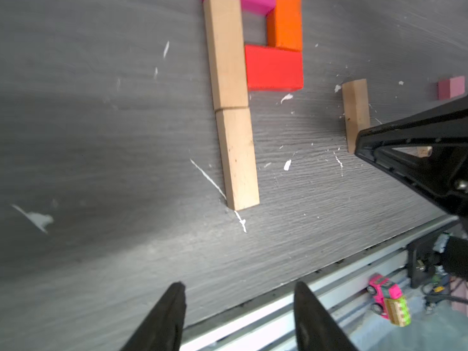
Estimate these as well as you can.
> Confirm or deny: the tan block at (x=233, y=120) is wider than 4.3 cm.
no
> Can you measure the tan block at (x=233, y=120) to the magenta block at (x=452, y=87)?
Best guess: 41.2 cm.
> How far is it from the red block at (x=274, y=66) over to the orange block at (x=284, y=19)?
I get 3.9 cm.
